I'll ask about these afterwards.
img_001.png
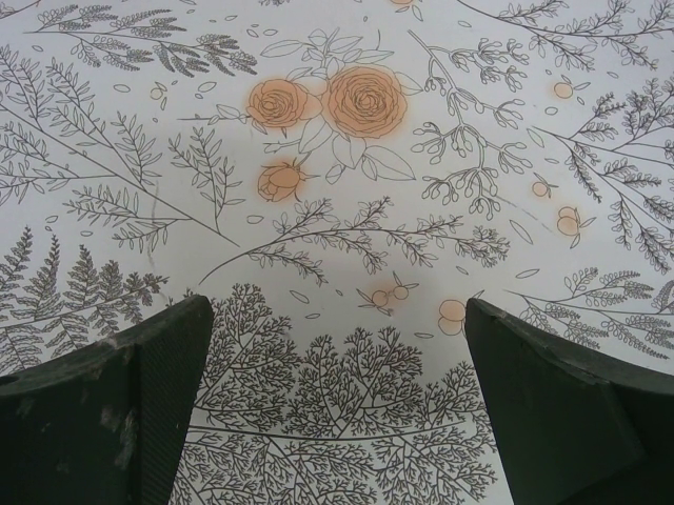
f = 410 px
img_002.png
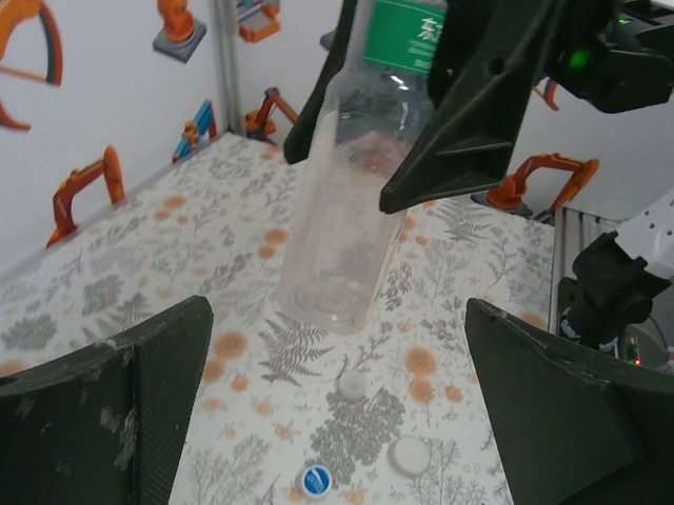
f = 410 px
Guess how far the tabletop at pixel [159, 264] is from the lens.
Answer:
Approximately 0.611 m
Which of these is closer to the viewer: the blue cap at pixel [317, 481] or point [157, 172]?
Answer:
The blue cap at pixel [317, 481]
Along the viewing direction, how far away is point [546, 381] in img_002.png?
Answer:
Approximately 0.088 m
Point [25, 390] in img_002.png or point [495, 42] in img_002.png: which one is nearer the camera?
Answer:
Point [25, 390] in img_002.png
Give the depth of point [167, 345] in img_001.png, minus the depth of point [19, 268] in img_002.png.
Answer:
-0.487 m
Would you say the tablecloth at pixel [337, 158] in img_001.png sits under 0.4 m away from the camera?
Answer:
Yes
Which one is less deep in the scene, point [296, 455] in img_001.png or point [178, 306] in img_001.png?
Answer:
Point [178, 306] in img_001.png
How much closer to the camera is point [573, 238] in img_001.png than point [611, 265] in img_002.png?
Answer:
0.287 m
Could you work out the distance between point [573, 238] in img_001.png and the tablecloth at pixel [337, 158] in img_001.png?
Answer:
Approximately 0.110 m
